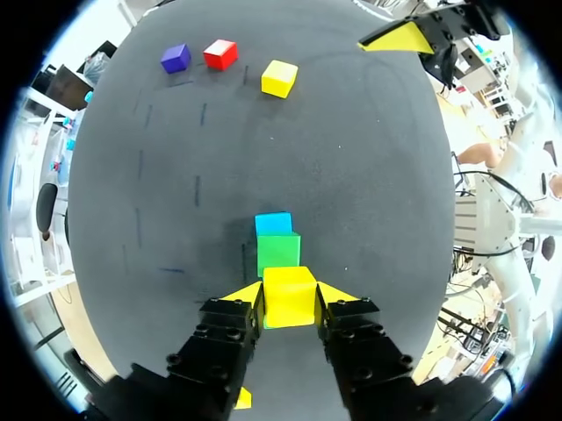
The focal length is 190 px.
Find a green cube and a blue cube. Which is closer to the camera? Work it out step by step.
Green cube: at (279, 249), depth ≈ 12.7 cm
Blue cube: at (277, 223), depth ≈ 15.5 cm
Depths: 12.7 < 15.5
Closer to the camera: green cube
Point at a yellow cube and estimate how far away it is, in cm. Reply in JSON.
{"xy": [279, 74], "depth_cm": 15.0}
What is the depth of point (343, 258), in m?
0.194
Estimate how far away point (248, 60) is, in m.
0.176
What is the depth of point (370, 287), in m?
0.200
